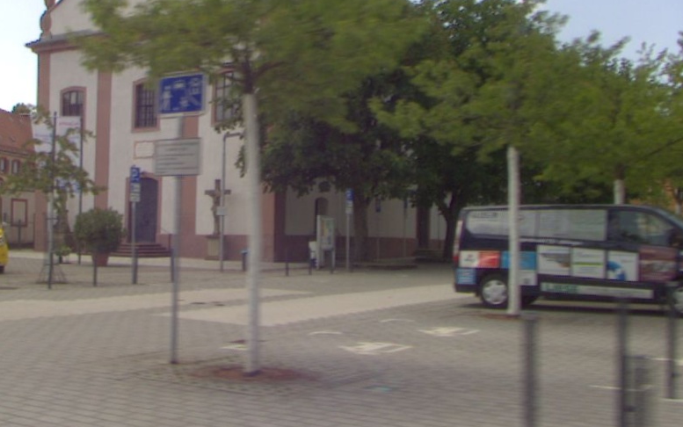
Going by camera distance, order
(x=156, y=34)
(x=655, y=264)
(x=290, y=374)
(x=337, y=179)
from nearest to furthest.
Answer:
1. (x=156, y=34)
2. (x=290, y=374)
3. (x=655, y=264)
4. (x=337, y=179)

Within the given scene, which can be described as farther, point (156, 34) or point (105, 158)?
point (105, 158)

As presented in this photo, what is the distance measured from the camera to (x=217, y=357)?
10.4 meters

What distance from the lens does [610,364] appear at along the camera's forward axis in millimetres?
10767

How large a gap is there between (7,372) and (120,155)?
36623mm

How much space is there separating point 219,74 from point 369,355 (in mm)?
3991

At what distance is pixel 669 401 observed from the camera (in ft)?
27.9

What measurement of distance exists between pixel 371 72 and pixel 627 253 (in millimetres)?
9166

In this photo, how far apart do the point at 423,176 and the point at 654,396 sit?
29.2m

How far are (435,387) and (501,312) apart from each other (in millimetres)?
9071

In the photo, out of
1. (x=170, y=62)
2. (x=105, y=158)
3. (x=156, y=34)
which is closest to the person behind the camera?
(x=170, y=62)

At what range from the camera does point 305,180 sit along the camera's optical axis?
3533cm

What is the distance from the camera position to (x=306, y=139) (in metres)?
36.6

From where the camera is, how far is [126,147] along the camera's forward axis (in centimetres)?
4395

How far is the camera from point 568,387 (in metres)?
8.99

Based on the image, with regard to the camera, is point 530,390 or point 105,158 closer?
point 530,390

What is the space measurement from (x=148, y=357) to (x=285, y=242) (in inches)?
1177

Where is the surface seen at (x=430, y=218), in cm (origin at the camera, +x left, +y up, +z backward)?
(-518, -28, -5481)

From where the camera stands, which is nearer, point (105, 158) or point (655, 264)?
point (655, 264)

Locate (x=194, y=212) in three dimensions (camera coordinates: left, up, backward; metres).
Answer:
(7.12, 0.06, -41.36)

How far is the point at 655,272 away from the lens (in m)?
16.4

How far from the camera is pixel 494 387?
28.8 feet

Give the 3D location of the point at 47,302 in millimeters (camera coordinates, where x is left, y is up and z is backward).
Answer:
(5930, -1743, -16714)
